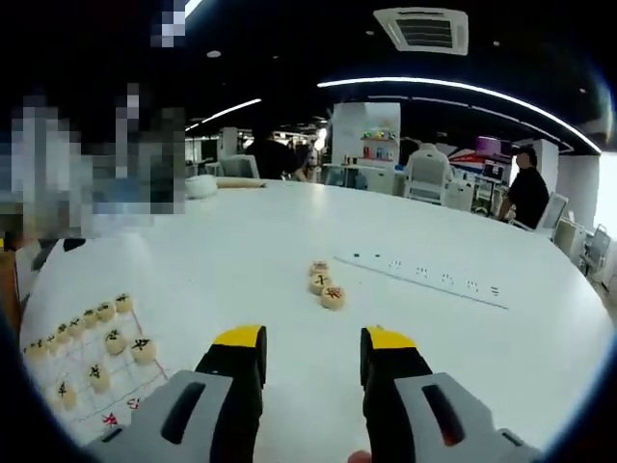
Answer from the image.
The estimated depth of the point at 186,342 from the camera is 0.141 m.
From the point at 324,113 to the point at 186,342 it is 5.492 m.
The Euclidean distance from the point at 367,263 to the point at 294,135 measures 5.238 m.
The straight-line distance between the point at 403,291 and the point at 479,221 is 0.556 m.
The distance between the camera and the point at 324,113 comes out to 4.593 m.
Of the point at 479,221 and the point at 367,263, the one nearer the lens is the point at 367,263.
